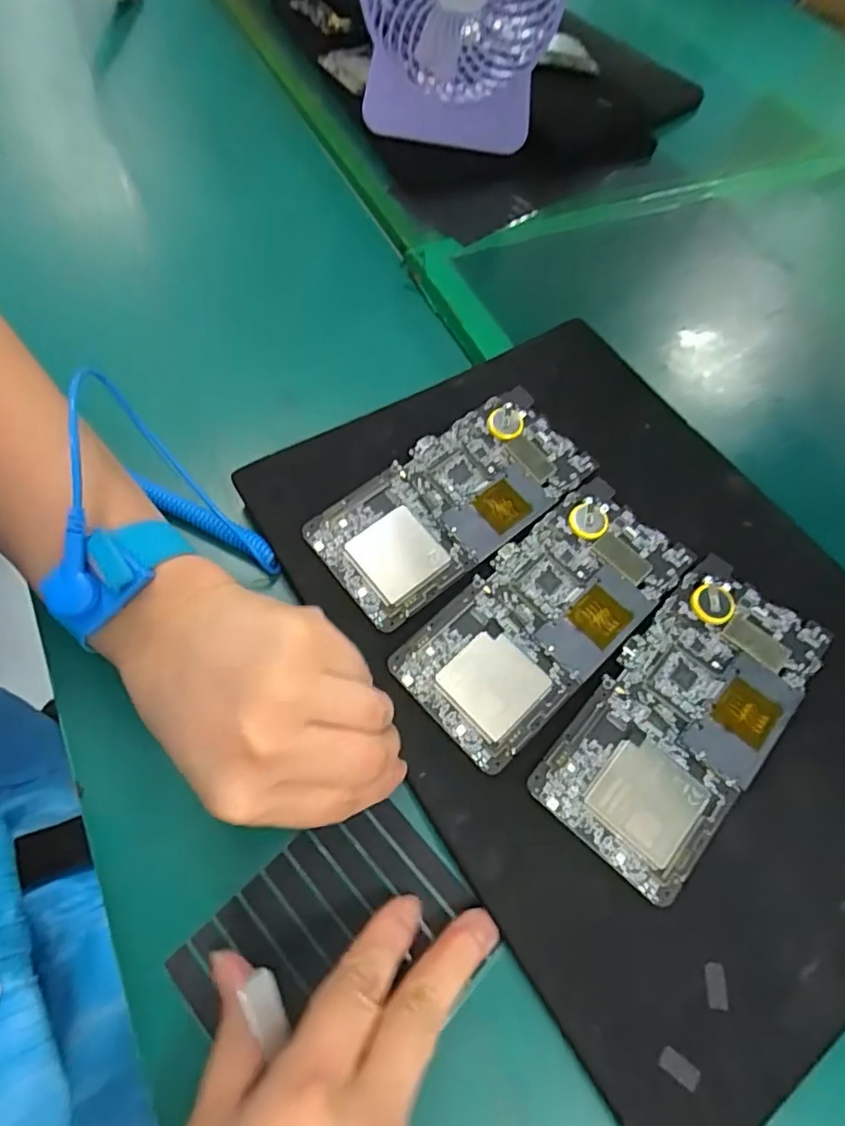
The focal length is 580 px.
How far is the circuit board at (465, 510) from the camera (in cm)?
30.8
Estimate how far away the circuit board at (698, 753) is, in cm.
26.4
